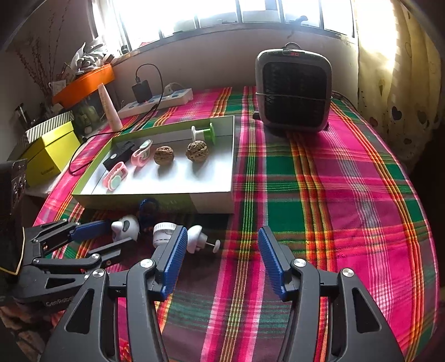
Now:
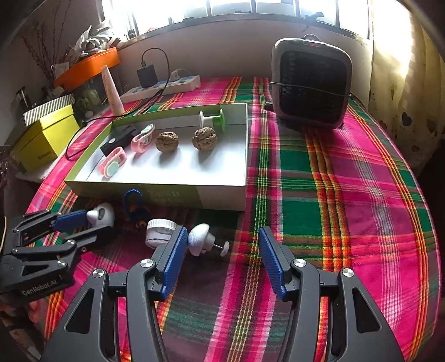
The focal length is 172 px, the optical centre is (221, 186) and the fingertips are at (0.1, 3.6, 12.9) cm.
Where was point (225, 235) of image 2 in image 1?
[217, 234]
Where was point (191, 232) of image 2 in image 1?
[188, 232]
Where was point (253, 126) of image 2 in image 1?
[241, 136]
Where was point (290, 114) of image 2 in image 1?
[275, 122]
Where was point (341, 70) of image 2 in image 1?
[321, 75]
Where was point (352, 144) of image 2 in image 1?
[337, 145]
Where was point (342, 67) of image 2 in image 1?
[321, 73]
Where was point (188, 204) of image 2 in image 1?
[184, 210]
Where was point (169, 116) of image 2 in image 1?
[164, 132]
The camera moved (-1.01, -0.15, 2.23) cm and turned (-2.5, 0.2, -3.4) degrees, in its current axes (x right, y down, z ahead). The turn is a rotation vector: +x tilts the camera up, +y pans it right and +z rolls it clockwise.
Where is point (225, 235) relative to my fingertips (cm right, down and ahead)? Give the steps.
Same point in image 1: (217, 234)
Lens distortion: small
Without the rotation = (217, 234) rotated by (2.5, -0.2, 3.4) degrees = (214, 226)
Disparity in x = 214 - 225 = -11 px
Pixels from centre = 214 - 221 = -7 px
Depth = (focal length * move right - pixels from centre * move ahead) / disparity = (172 * (-1.01) - (-7) * 2.23) / (-11) = (-173.72 - (-15.61)) / (-11) = -158.11 / (-11) = 14.4 cm
Right of the camera = (x - centre x) * depth / focal length = (225 - 221) * 14.4 / 172 = 0.3 cm
Down from the camera = (y - centre y) * depth / focal length = (235 - 186) * 14.4 / 172 = 4.1 cm
From the fingertips = (right, down, depth) - fingertips = (0.3, 4.1, 14.4) - (0.1, 3.6, 12.9) = (0.2, 0.5, 1.5) cm
Is that point where the fingertips would close? maybe
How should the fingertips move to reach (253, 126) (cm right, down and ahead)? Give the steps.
Same point in image 1: (241, 136)
Lens distortion: small
Without the rotation = (241, 136) rotated by (2.5, -0.2, 3.4) degrees = (244, 129)
Disparity in x = 244 - 253 = -9 px, too small to triangulate
Depth ≈ 23.7 cm
Right of the camera ≈ 4.7 cm
Down from the camera ≈ -8.8 cm
From the fingertips = (right, down, depth) - fingertips = (4.7, -8.8, 23.7) - (0.1, 3.6, 12.9) = (4.6, -12.4, 10.8) cm
Is that point where the fingertips would close? no
